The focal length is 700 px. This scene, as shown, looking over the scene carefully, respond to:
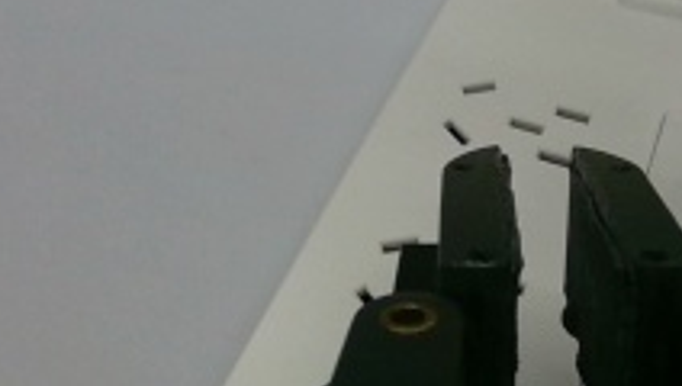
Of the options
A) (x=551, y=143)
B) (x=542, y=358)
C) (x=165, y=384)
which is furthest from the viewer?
(x=165, y=384)

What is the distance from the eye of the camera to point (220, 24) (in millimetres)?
229

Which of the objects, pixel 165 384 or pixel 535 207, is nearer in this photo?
pixel 535 207

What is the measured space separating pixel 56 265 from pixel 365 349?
146mm

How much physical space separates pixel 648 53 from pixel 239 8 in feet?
0.431

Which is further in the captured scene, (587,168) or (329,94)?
(329,94)

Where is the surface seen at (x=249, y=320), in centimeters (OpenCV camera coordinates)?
(-2.0, 3.0, 17.3)

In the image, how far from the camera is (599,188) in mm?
86

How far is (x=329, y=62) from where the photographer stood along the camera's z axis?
21.0cm

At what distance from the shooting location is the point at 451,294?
75mm

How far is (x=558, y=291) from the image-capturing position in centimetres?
13.2

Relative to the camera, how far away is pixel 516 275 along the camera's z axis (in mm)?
74

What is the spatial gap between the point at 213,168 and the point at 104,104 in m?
0.045

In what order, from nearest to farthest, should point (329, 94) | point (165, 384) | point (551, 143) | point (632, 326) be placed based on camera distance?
1. point (632, 326)
2. point (551, 143)
3. point (165, 384)
4. point (329, 94)

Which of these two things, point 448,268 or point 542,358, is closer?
point 448,268

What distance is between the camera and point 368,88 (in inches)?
7.95

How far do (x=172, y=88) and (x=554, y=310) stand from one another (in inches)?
5.39

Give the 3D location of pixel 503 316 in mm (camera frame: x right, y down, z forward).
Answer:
(17, 13, 74)

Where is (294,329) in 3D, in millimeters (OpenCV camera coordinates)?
(-8, 26, 141)

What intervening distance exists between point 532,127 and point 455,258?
86 millimetres

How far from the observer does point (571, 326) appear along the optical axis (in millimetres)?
125

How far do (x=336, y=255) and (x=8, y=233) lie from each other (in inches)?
3.99

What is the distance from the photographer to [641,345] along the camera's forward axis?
0.070 m
